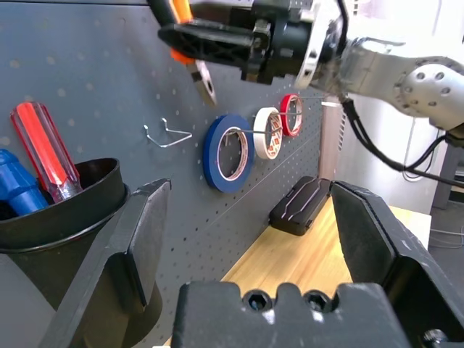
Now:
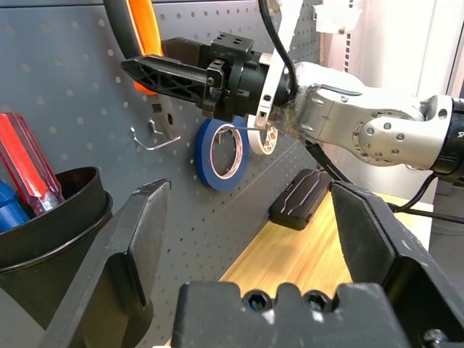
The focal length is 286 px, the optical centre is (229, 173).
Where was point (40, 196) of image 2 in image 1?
[60, 184]
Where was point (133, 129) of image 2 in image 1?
[146, 126]
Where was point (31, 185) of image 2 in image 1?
[52, 172]
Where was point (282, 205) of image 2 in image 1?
[283, 210]
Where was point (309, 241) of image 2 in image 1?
[309, 247]
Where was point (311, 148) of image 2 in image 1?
moved
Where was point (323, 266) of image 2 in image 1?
[323, 271]
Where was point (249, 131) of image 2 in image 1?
[255, 135]
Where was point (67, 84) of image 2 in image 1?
[88, 78]
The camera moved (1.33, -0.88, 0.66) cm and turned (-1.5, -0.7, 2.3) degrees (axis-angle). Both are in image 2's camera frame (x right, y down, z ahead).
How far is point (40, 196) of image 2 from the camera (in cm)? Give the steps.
Match in image 1: (60, 184)
Lens distortion: small
Corrected for the turn = (60, 184) rotated by (1.5, 0.7, -2.3) degrees = (65, 183)
Shift in x = 65 - 40 = 25 px
Pixels from centre = 65 - 229 = -164 px
Depth = (focal length × move right - pixels from centre × move ahead) / shift = (286 × 1.33 - (-164) × 0.66) / 25 = (380.38 - (-108.24)) / 25 = 488.62 / 25 = 19.5 cm
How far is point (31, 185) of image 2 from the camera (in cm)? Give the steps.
Match in image 1: (52, 172)
Lens distortion: small
Corrected for the turn = (52, 172) rotated by (1.5, 0.7, -2.3) degrees = (57, 172)
Shift in x = 57 - 31 = 26 px
Pixels from centre = 57 - 229 = -172 px
Depth = (focal length × move right - pixels from centre × move ahead) / shift = (286 × 1.33 - (-172) × 0.66) / 26 = (380.38 - (-113.52)) / 26 = 493.9 / 26 = 19.0 cm
